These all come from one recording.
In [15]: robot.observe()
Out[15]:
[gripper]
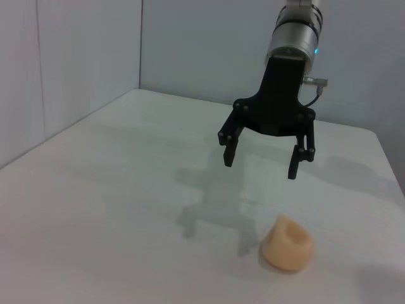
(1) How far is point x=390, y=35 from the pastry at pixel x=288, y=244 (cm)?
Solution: distance from point x=390, y=35 to the pastry at pixel x=288, y=244 is roughly 62.7 cm
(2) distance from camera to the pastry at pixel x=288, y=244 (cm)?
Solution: The distance between the lens and the pastry at pixel x=288, y=244 is 41.6 cm.
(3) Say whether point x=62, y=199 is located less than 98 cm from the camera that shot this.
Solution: Yes
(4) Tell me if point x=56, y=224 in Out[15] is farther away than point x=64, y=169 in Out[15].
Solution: No
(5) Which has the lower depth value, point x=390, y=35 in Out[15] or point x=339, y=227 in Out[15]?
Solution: For point x=390, y=35 in Out[15] versus point x=339, y=227 in Out[15], closer to the camera is point x=339, y=227 in Out[15].
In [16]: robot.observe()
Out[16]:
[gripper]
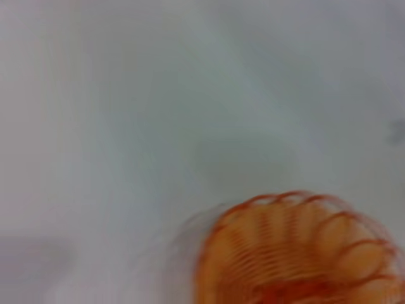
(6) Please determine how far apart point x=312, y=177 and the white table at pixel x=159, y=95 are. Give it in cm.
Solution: From point x=312, y=177 to the white table at pixel x=159, y=95 it is 17.0 cm.
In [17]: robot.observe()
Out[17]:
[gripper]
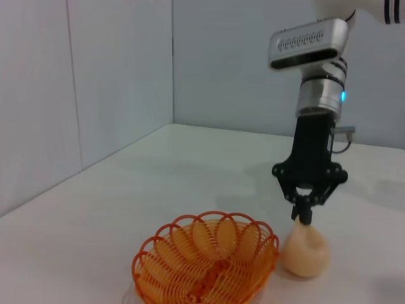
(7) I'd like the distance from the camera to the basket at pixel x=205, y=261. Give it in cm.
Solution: Seen from the camera, the basket at pixel x=205, y=261 lies at a depth of 43.1 cm.
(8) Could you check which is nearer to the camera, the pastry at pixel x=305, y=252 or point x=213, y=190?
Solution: In this photo, of the pastry at pixel x=305, y=252 and point x=213, y=190, the one closer to the camera is the pastry at pixel x=305, y=252.
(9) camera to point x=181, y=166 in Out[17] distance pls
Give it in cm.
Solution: Point x=181, y=166 in Out[17] is at a depth of 74.7 cm.
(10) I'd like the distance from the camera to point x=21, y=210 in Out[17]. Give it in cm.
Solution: Along the camera's viewing axis, point x=21, y=210 in Out[17] is 56.7 cm out.
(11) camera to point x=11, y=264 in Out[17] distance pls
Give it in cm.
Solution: The z-distance from the camera to point x=11, y=264 in Out[17] is 44.6 cm.
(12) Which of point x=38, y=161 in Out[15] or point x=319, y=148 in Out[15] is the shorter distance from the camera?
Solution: Of the two, point x=38, y=161 in Out[15] and point x=319, y=148 in Out[15], the one nearest the camera is point x=38, y=161 in Out[15].
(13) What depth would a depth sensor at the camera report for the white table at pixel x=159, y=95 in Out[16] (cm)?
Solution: The distance from the camera to the white table at pixel x=159, y=95 in Out[16] is 36.1 cm.
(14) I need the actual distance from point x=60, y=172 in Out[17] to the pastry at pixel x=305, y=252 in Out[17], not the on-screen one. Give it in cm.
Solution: The distance from point x=60, y=172 in Out[17] to the pastry at pixel x=305, y=252 in Out[17] is 42.5 cm.
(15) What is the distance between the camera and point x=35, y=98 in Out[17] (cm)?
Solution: Measured from the camera, point x=35, y=98 in Out[17] is 57.5 cm away.
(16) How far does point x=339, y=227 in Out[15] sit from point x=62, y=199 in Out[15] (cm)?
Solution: The 3D distance between point x=62, y=199 in Out[15] and point x=339, y=227 in Out[15] comes to 37.5 cm.
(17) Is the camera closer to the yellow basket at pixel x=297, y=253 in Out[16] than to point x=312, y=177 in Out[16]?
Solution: Yes
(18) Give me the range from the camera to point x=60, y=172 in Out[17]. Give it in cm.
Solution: The distance from the camera to point x=60, y=172 in Out[17] comes out to 65.4 cm.
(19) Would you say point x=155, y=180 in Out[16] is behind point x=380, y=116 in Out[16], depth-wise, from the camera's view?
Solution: No
